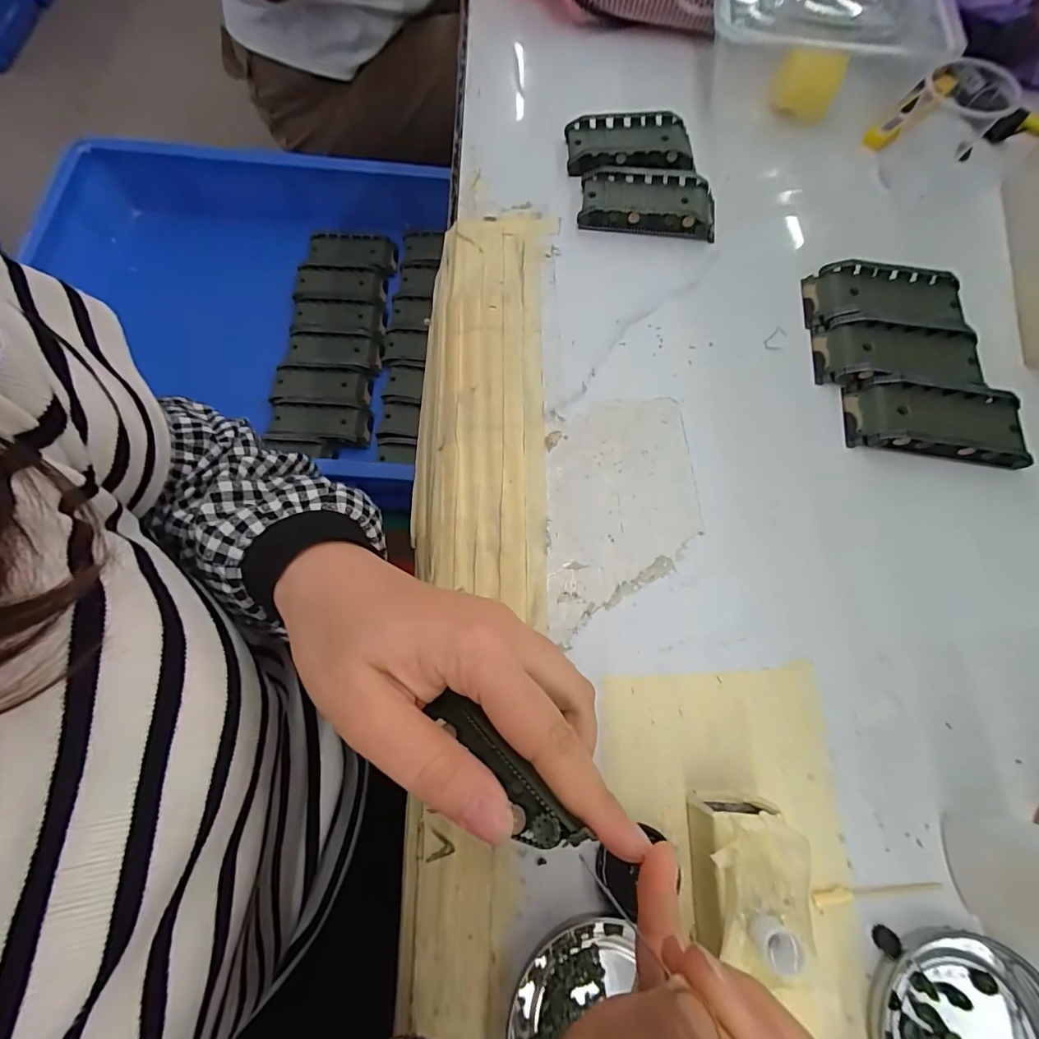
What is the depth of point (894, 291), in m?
0.302
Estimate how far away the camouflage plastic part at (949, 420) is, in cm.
27.9
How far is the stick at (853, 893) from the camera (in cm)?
20.8
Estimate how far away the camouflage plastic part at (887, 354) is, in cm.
29.4
